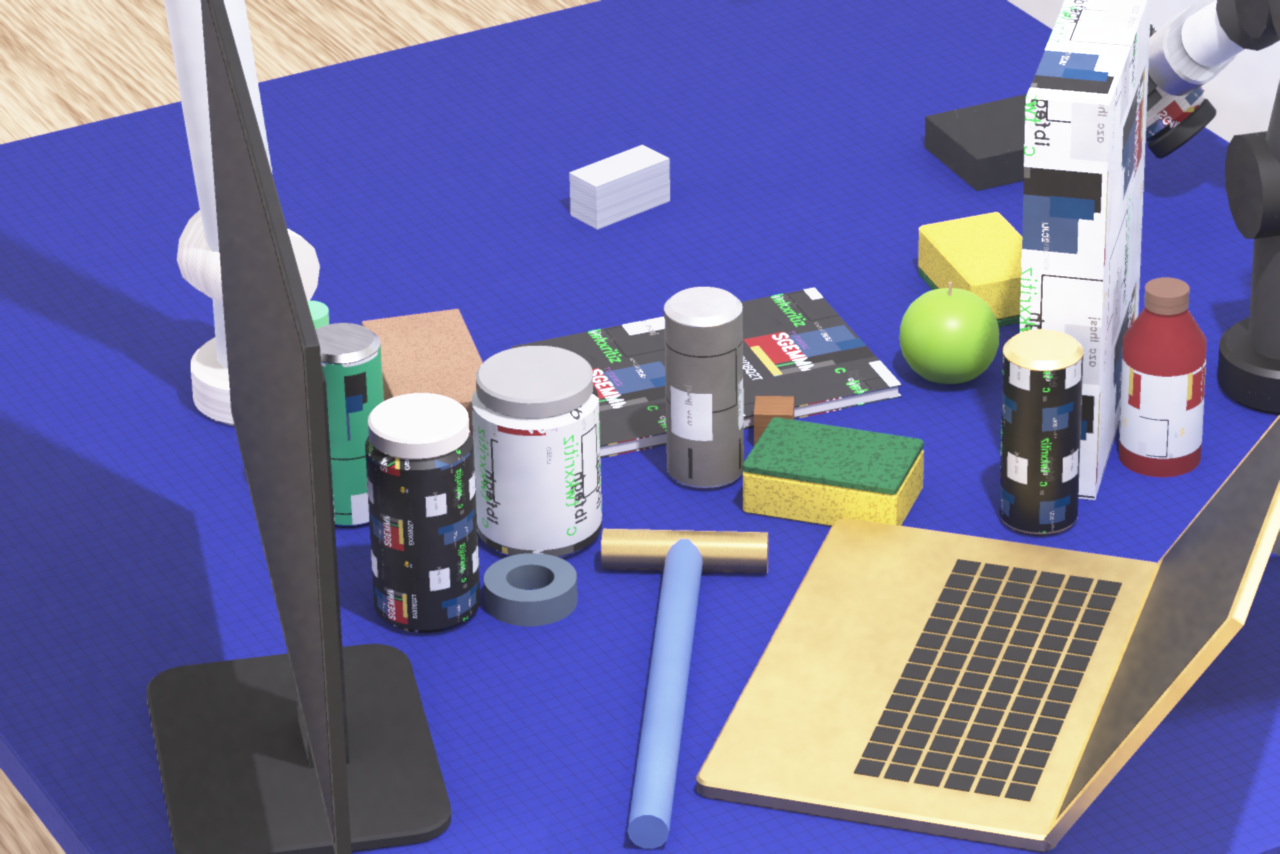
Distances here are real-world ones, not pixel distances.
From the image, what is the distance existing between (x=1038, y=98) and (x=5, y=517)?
76.1cm

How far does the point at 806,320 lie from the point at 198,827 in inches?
29.47

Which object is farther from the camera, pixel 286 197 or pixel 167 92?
pixel 167 92

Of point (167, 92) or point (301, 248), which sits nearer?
point (301, 248)

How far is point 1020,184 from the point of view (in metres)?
3.44

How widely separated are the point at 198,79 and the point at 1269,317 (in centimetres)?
76.5

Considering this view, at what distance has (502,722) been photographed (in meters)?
2.79

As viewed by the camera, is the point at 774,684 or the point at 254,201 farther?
the point at 774,684

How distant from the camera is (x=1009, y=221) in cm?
338.7

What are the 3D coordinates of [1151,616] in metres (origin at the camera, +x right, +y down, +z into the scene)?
(0.324, 0.120, 2.801)

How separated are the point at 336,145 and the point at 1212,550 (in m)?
1.03

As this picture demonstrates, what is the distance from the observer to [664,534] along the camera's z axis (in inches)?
115.63

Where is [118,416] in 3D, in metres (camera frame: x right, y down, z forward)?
(-0.371, -0.007, 3.146)

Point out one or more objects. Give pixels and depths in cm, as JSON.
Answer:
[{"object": "jar", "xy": [422, 513], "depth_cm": 283.3}, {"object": "sponge", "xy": [975, 261], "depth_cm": 324.1}]

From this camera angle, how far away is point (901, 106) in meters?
3.57

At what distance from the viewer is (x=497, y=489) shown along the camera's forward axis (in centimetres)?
293.8

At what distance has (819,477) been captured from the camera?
2976mm

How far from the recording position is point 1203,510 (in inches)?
113.37
